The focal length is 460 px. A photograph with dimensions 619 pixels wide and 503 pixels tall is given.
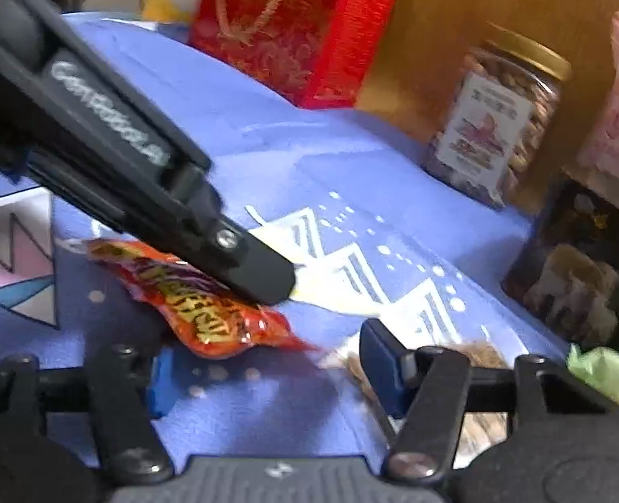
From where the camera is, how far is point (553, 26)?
1.241 ft

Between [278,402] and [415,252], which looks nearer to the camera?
[278,402]

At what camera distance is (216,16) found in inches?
18.79

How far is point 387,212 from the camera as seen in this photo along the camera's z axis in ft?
0.972

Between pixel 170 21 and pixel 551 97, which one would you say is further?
pixel 170 21

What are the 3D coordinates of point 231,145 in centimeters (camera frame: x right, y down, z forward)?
(-5.4, -7.3, 30.7)

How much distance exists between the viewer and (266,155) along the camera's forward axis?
0.961 ft

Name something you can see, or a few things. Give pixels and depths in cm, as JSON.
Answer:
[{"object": "red packet", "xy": [203, 311], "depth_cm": 14.6}]

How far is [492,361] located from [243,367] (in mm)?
114

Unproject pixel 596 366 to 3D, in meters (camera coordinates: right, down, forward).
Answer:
(0.138, 0.057, 0.186)

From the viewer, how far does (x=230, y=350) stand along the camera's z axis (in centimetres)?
14.2

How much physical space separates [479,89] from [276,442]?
0.339 m

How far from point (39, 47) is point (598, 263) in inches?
10.48

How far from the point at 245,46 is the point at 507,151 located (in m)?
0.296

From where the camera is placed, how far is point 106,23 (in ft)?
1.438

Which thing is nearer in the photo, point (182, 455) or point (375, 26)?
point (182, 455)

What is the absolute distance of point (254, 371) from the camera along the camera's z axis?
0.530ft

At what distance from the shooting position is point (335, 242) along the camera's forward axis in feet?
0.817
